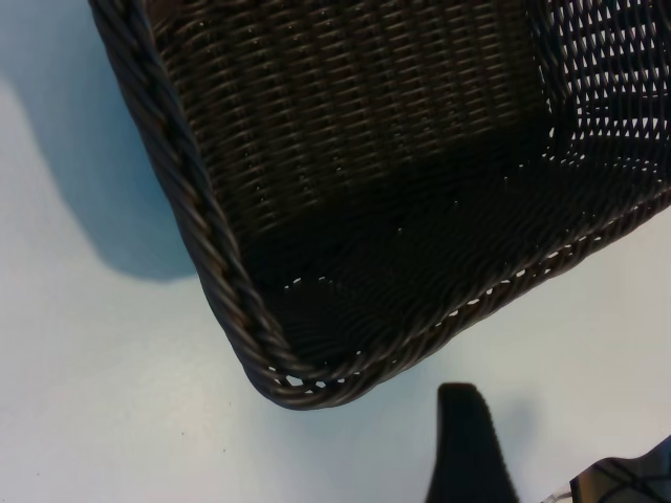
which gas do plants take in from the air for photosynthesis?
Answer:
carbon dioxide
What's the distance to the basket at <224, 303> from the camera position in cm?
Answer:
19.8
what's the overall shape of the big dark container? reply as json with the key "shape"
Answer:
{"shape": "rectangular"}
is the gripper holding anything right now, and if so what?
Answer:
no, nothing
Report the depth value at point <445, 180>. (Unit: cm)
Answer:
35.4
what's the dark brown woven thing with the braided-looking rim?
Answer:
a wicker basket
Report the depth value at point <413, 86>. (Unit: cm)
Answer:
33.9
